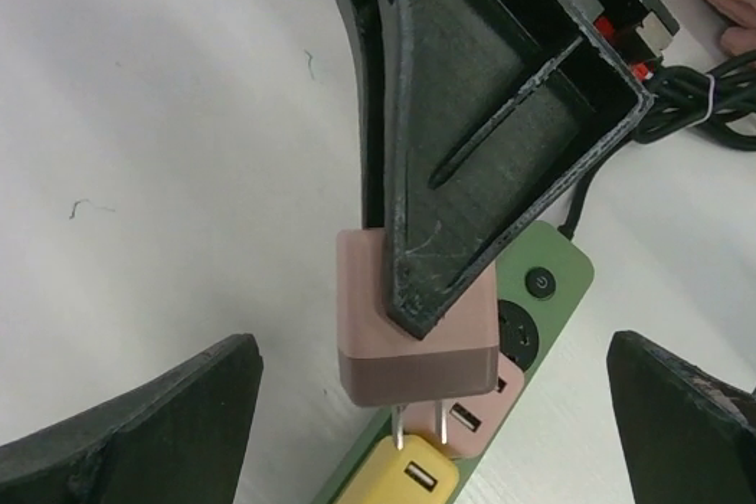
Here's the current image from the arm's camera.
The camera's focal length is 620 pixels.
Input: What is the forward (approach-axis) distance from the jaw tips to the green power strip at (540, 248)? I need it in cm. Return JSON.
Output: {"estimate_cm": 12.5}
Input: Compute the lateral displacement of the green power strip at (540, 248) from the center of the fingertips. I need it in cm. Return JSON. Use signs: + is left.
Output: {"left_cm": -5.2}
